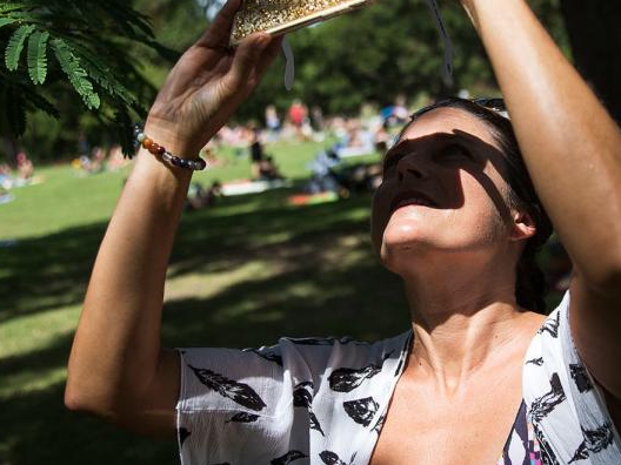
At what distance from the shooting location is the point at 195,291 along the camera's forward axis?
11458 millimetres

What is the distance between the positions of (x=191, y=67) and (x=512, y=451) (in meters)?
1.09

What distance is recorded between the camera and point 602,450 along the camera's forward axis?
1.63 m

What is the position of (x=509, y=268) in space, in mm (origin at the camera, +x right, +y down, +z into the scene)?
(468, 84, 2033)

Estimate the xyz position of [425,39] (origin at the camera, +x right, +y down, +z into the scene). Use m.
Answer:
(8.14, -13.74, 61.45)

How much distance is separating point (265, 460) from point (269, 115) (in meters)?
50.7

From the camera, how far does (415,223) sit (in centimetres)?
186

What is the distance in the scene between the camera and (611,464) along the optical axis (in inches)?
63.9

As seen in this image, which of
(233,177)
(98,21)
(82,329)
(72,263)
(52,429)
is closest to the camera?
(82,329)

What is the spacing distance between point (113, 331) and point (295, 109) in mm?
49274

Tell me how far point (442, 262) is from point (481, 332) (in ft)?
0.71

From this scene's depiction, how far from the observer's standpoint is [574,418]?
165 centimetres

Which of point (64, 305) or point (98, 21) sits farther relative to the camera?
point (64, 305)

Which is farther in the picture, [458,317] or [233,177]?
[233,177]

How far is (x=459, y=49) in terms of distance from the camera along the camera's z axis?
58.4 meters

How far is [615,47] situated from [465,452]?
12.3 m

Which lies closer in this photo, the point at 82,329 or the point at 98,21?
the point at 82,329

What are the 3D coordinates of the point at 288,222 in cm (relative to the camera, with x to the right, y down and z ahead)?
(-41, -19, 1652)

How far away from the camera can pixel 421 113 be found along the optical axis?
2108mm

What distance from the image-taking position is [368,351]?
2.24m

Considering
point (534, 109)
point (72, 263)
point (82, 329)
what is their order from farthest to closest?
point (72, 263), point (82, 329), point (534, 109)

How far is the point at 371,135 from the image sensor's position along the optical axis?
3600 cm

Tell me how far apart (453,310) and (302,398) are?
0.43 metres
